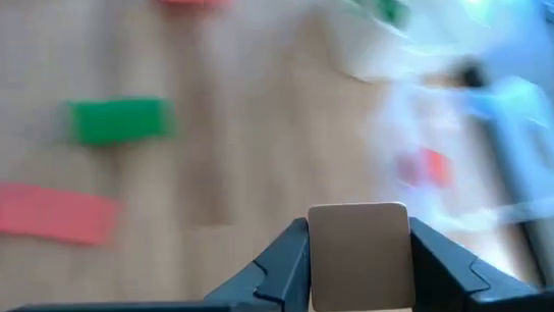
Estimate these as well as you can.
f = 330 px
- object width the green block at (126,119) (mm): 30
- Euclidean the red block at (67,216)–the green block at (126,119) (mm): 74
